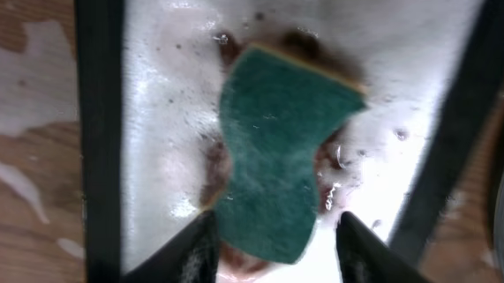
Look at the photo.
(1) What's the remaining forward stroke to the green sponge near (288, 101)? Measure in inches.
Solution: Along the gripper's pointing direction, the green sponge near (288, 101) lies ahead of the fingertips by 2.5 in.
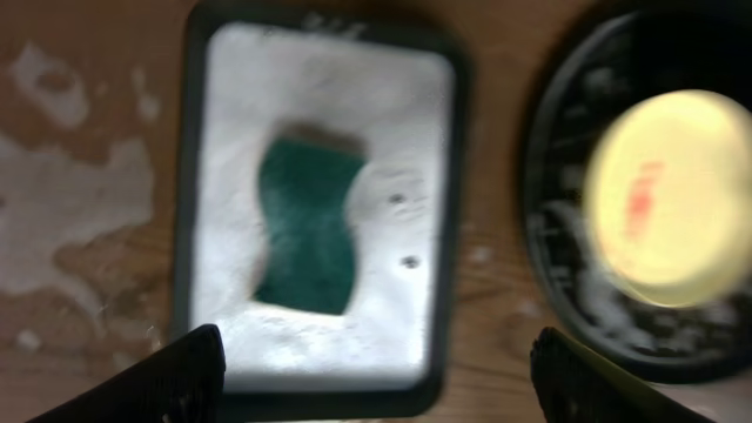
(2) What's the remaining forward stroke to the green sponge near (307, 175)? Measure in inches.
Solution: Along the gripper's pointing direction, the green sponge near (307, 175) lies ahead of the fingertips by 6.8 in.
